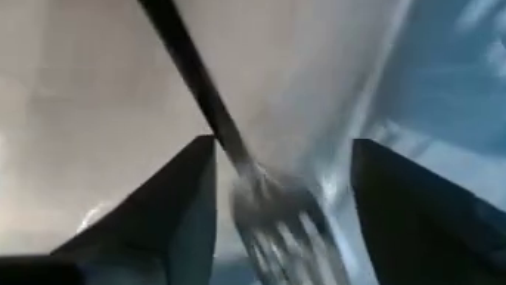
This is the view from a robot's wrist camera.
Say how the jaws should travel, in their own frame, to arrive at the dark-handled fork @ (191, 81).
left 28 mm, up 4 mm, forward 36 mm
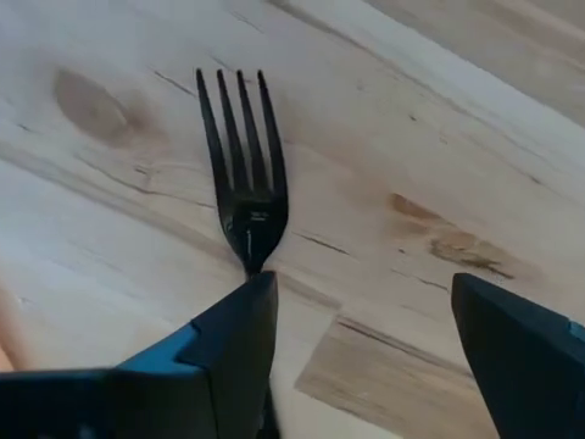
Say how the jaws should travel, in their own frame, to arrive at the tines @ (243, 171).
left 42 mm, up 25 mm, forward 31 mm
